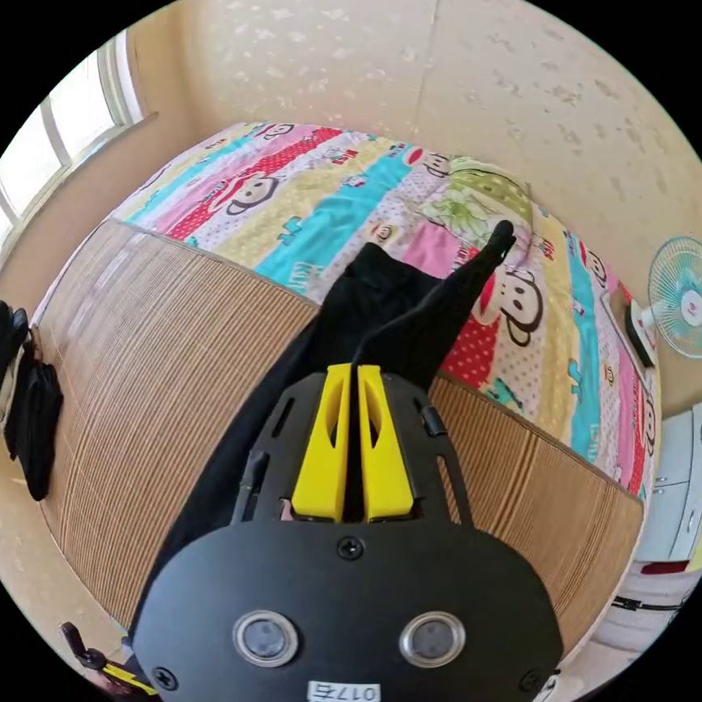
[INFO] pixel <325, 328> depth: 32.3 centimetres
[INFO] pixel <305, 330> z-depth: 32.1 centimetres
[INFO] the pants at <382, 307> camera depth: 33.5 centimetres
